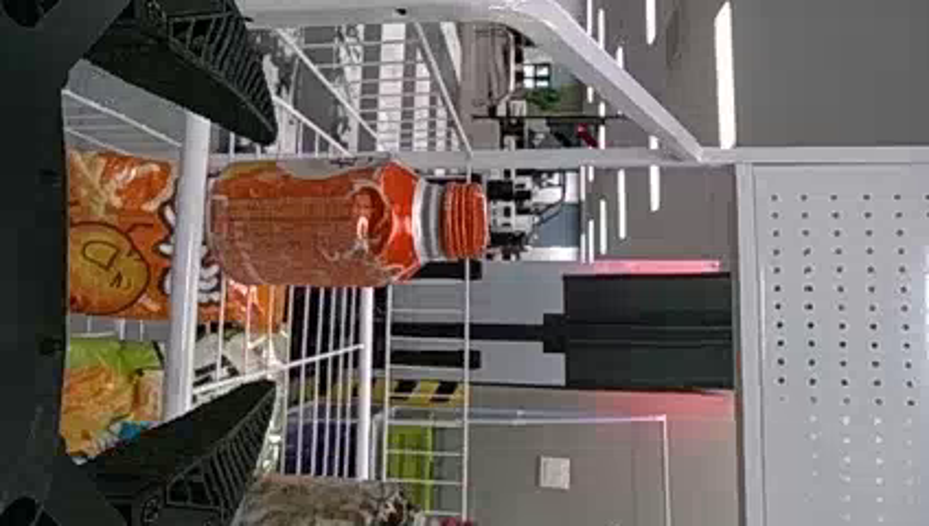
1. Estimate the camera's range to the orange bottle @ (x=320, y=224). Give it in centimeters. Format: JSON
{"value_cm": 21.1}
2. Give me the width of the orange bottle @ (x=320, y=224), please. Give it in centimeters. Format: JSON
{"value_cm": 5.9}
